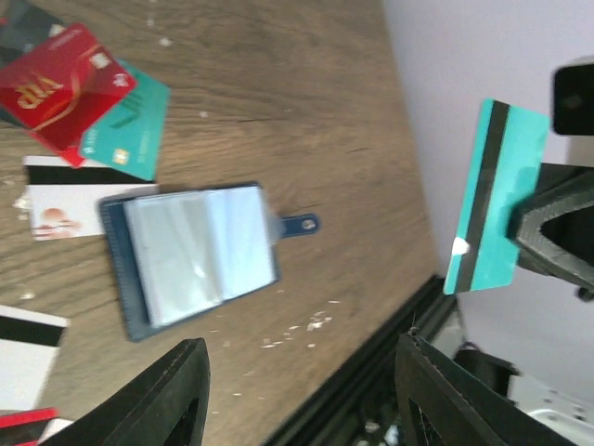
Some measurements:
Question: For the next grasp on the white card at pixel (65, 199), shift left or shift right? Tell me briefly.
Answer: Left, as far as I can tell.

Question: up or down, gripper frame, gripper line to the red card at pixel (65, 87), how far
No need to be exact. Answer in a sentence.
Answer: Shift 2 in up to line up.

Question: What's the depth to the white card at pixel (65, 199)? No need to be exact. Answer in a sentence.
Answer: I'd estimate 9 in.

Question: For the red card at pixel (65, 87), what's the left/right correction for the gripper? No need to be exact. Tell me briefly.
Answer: Best guess: 6 in to the left.

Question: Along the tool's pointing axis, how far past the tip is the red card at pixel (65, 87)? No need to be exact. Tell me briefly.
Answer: Roughly 7 in.

